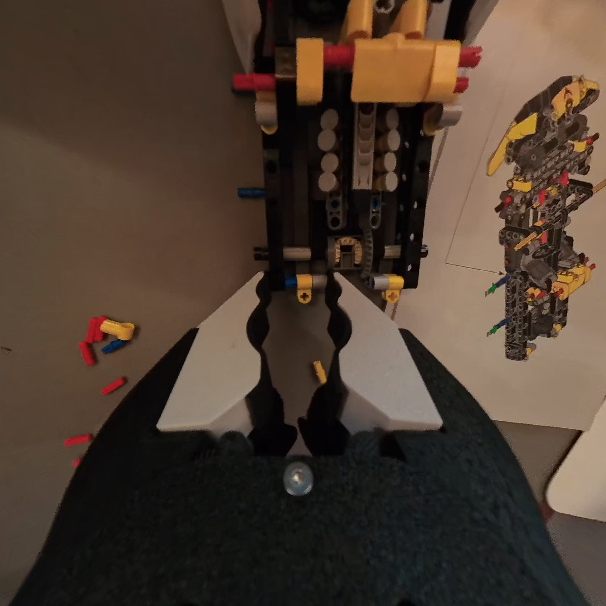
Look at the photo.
How far does the camera sit from the spot at pixel (2, 252) (centimeters)? Number only.
Answer: 13.8
How far does the camera sit from the spot at pixel (395, 197) (centimeters)? Number only.
Answer: 13.9
How far does the camera sit from the spot at pixel (238, 351) (centimeters)? Number only.
Answer: 8.4
How far does the camera sit from the spot at pixel (299, 40) (centimeters)? Number only.
Answer: 7.5
How far does the camera sit from the spot at pixel (44, 403) (centimeters)? Number only.
Answer: 16.2
How far does the camera sit from the spot at pixel (34, 192) (centimeters)? Number only.
Answer: 13.3
If I'm looking through this camera, how far away is the spot at pixel (459, 268) (centimeters)? Number only.
Answer: 16.2
Please determine how far apart the spot at pixel (299, 40) and the spot at pixel (238, 351) are. Use centimeters. Number only.
Answer: 9.6
